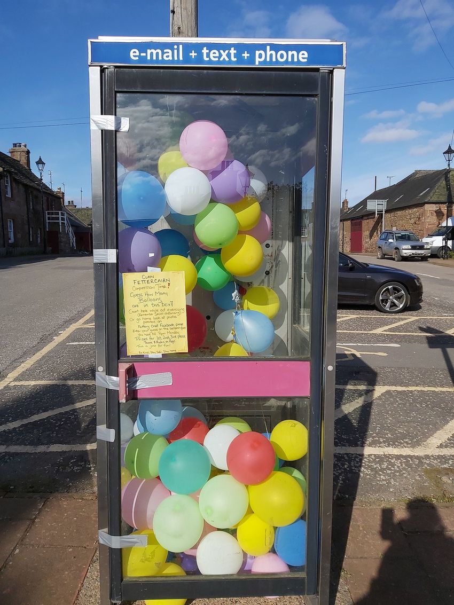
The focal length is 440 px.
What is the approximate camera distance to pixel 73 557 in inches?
104

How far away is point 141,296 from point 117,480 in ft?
3.00

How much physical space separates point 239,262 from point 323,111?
863 mm

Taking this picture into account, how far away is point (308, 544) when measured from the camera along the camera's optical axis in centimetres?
221

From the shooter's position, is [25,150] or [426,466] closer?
[426,466]

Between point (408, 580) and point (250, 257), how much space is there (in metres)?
2.02

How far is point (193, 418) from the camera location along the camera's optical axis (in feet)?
8.36

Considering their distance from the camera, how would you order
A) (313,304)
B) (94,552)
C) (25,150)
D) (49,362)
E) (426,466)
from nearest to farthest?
(313,304) → (94,552) → (426,466) → (49,362) → (25,150)

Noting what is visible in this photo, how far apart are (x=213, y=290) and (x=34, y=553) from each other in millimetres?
1902

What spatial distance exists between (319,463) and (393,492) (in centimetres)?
153

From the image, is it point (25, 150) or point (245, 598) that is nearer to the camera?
point (245, 598)

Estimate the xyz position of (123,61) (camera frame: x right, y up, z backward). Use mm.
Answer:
(-449, 1049, -1932)

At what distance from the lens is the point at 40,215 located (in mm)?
38812

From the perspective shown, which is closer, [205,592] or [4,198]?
[205,592]

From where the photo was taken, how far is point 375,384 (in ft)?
18.5

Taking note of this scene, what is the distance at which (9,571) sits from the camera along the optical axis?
8.23 ft

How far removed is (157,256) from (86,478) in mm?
2145

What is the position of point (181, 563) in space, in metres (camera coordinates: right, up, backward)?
(-0.23, -1.35, -2.30)

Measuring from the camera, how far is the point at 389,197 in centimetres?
3847

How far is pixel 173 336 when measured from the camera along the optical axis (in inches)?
87.5

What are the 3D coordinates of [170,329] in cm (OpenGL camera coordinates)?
(-28, -14, -221)

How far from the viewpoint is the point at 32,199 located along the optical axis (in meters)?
37.2

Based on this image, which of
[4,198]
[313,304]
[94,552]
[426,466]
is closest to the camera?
[313,304]
